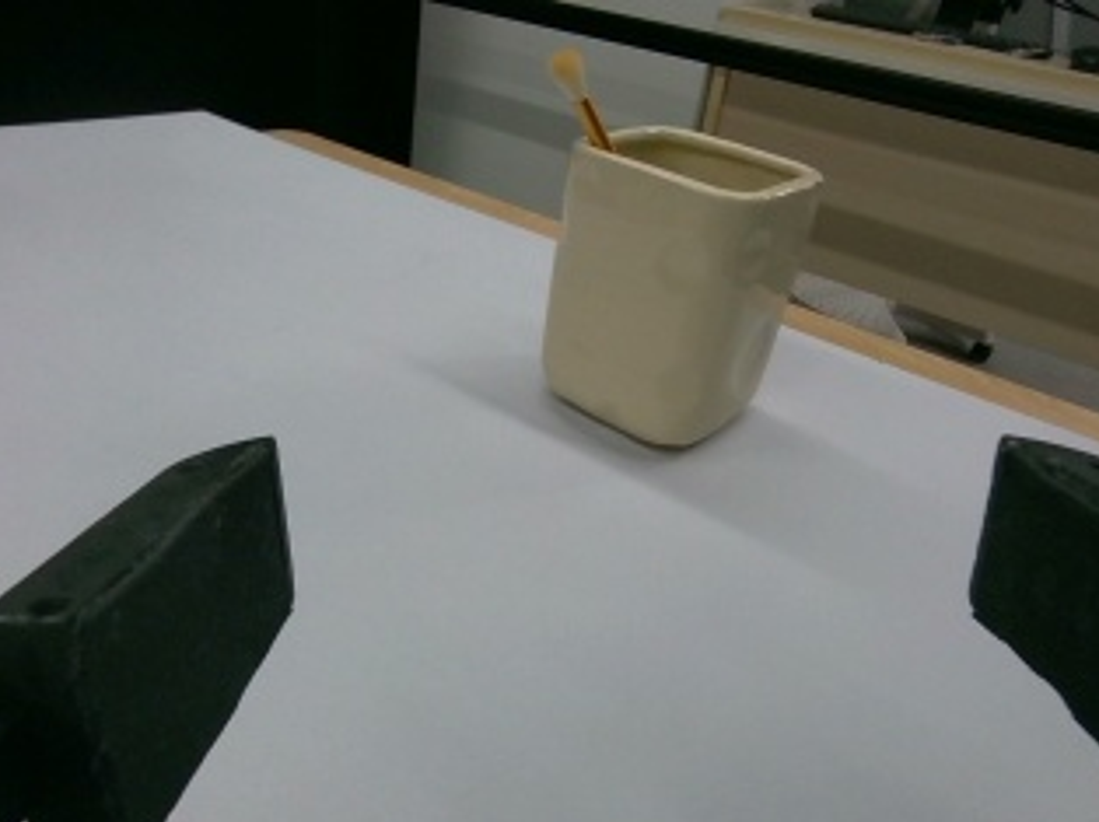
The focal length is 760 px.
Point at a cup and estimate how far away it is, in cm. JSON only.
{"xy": [687, 208], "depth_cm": 25.4}
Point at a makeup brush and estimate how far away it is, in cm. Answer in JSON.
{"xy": [568, 75], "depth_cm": 26.4}
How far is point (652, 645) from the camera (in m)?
0.219
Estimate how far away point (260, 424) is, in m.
0.284
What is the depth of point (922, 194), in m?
1.307
